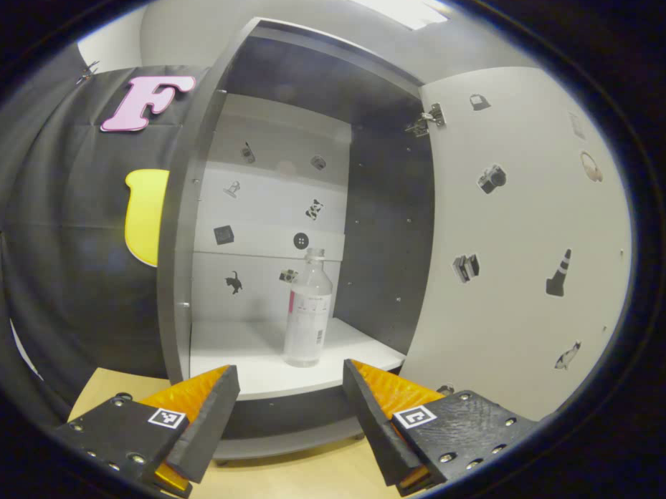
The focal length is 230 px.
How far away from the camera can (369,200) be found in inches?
24.52

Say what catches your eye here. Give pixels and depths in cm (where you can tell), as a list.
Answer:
- cabinet door (521, 240)
- clear plastic bottle (307, 312)
- dark grey cabinet (175, 262): 17.5 cm

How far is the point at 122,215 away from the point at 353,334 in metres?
0.837

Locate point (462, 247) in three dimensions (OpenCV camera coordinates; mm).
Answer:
(244, -5, 378)

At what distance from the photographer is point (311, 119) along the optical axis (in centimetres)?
62.9

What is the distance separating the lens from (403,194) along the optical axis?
0.522 m

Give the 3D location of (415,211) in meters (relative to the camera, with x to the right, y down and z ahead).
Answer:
(0.189, -0.096, 0.490)

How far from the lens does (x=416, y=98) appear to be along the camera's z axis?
0.416 meters

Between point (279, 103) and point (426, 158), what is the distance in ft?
1.575

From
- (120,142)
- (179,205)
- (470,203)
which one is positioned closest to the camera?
(179,205)

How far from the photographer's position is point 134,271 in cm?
53.4

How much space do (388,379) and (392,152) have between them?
0.589 metres

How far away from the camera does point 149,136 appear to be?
538mm

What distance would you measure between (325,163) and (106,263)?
2.694ft

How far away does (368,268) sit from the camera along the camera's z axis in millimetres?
606

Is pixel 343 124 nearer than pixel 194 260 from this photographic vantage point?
No

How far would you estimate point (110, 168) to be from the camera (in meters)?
0.457

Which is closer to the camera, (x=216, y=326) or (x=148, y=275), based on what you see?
(x=216, y=326)
